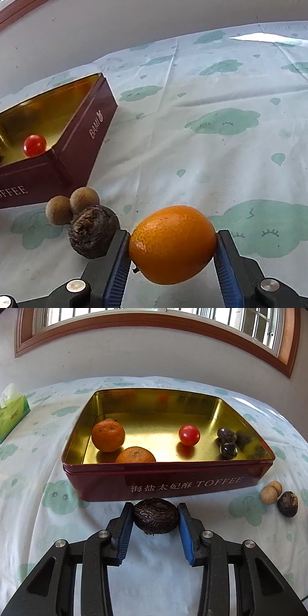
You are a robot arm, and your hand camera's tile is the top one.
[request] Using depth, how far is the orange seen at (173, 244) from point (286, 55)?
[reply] about 351 millimetres
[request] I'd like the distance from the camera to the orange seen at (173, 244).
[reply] about 98 millimetres
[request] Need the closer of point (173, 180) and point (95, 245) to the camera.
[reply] point (95, 245)
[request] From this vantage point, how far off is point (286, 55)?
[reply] about 327 millimetres
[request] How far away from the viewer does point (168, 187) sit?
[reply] about 192 millimetres
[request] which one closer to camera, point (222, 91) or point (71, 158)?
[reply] point (71, 158)
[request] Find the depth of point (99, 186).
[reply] about 219 millimetres
